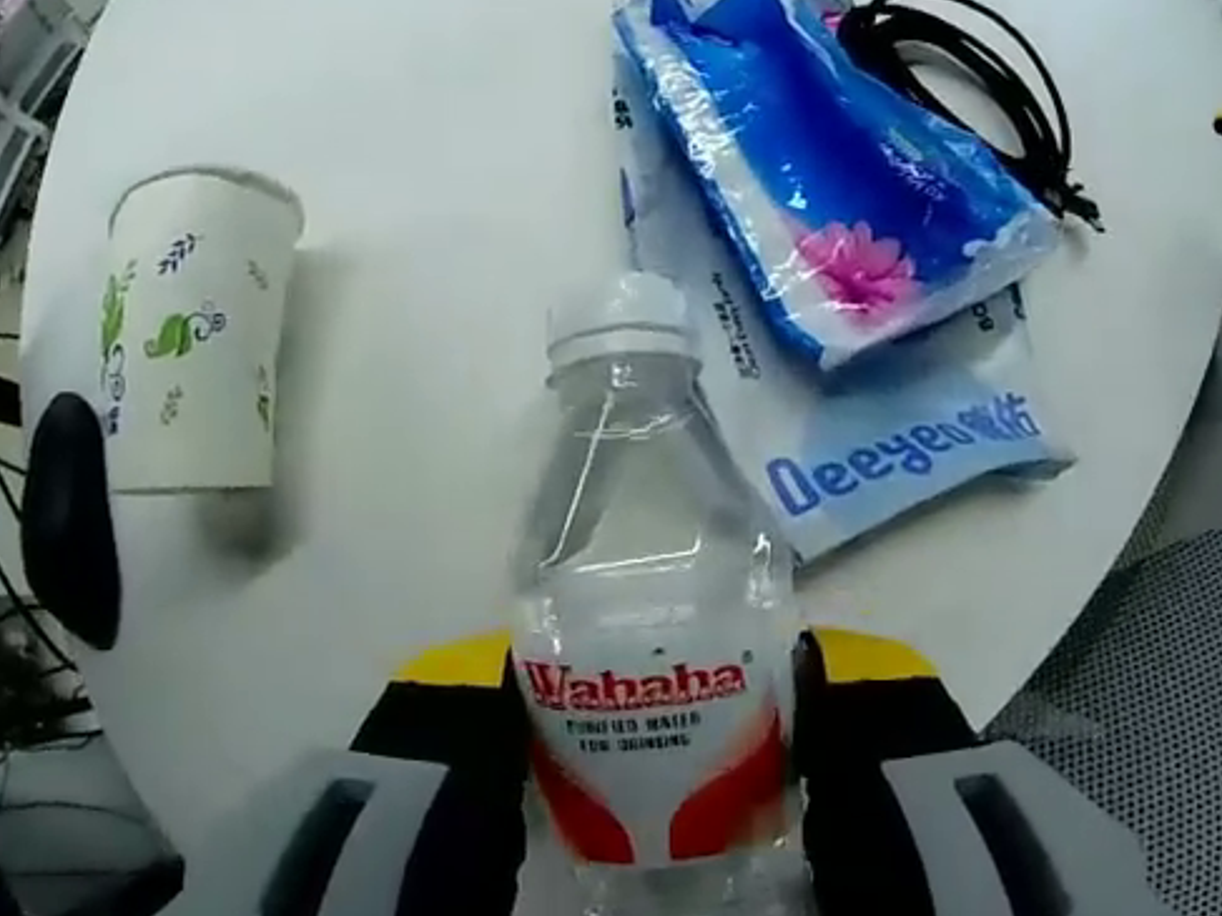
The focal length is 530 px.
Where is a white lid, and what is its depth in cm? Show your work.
Position in the image: (636, 314)
Edges: (551, 324), (688, 313)
Span in pixels = sqrt((688 - 551)^2 + (324 - 313)^2) = 137 px
Physical span: about 2.5 cm
Depth = focal length * physical span / span in pixels = 530 * 2.5 / 137 = 9.7 cm
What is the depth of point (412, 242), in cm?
14.5
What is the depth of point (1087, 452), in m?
0.14
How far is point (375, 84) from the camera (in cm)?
16.0
